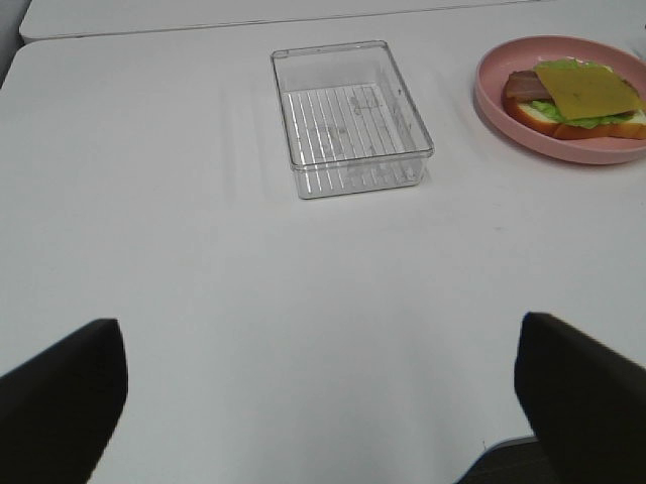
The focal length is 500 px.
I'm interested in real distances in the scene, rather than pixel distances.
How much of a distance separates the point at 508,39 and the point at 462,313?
1.410 ft

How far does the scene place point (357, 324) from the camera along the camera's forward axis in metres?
0.39

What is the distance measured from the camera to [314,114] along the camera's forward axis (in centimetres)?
56.4

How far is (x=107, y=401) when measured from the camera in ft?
0.36

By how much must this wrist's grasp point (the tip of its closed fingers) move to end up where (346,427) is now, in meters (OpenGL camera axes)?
(0.018, -0.110, -0.221)

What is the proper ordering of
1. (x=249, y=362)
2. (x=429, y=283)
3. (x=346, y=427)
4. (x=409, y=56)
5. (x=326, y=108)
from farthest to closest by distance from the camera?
(x=409, y=56) → (x=326, y=108) → (x=429, y=283) → (x=249, y=362) → (x=346, y=427)

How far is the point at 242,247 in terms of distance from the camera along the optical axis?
1.448 ft

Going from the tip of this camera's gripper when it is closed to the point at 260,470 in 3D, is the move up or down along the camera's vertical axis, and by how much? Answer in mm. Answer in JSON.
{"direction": "down", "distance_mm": 130}

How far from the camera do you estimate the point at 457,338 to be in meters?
0.39

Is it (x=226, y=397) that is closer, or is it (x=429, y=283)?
(x=226, y=397)

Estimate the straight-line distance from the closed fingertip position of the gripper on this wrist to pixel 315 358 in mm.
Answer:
263

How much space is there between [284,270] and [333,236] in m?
0.06

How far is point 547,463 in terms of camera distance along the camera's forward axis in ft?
1.10

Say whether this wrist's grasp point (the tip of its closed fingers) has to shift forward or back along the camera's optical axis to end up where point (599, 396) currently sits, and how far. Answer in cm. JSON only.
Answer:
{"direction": "back", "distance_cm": 3.0}

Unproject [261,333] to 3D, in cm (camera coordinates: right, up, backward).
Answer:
(-4.6, -8.8, -38.7)

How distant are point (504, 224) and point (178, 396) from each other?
1.027 feet

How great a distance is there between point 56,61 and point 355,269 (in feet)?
1.58

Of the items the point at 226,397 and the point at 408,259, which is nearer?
the point at 226,397

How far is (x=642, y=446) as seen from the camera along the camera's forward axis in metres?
0.08

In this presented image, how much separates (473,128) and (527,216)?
12.9 centimetres

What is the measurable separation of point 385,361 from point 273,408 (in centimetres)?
8.8

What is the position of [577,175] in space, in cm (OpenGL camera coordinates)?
(25.5, 4.4, -50.0)

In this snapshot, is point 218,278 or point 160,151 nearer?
point 218,278

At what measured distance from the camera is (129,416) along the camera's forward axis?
0.35m

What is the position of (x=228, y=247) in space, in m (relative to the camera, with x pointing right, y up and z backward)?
(-0.082, -0.025, -0.441)

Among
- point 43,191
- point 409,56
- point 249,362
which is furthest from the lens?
point 409,56

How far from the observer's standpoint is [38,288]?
0.41 m
